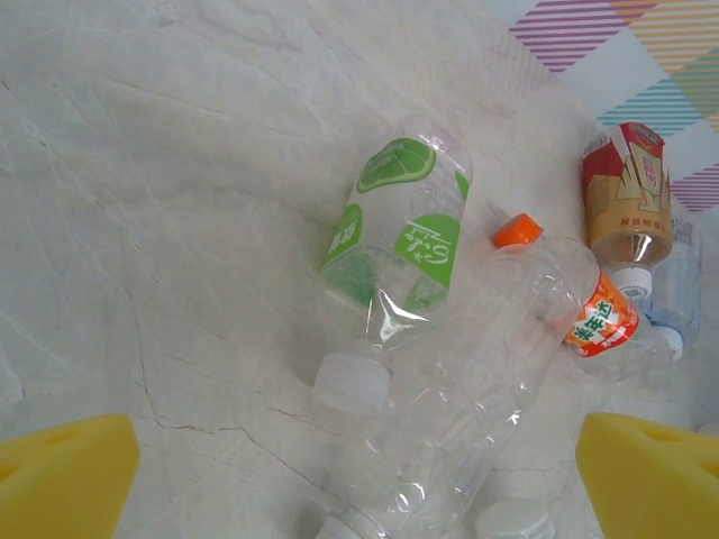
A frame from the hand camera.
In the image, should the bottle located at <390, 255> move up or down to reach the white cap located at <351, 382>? down
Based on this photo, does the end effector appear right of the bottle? No.
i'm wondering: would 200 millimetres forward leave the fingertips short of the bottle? No.
